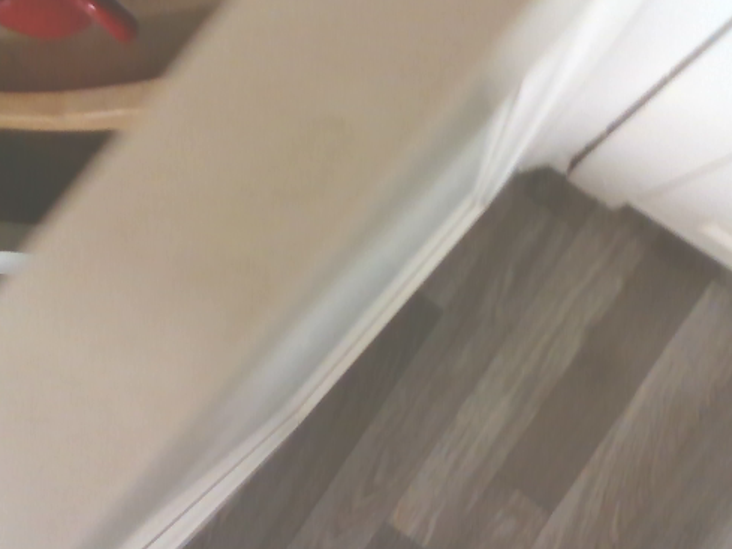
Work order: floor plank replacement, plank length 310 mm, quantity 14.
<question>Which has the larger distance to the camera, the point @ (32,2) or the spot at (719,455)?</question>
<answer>The spot at (719,455)</answer>
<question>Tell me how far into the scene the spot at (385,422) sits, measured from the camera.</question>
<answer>~0.881 m</answer>
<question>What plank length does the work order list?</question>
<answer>The work order lists a plank length of 310 mm.</answer>
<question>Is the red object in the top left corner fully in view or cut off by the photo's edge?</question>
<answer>It is cut off by the edge of the photo.</answer>
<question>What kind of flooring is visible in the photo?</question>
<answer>Grey-brown wood-look planks</answer>
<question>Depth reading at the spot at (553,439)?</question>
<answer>~0.867 m</answer>
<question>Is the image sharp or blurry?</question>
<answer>Blurry</answer>
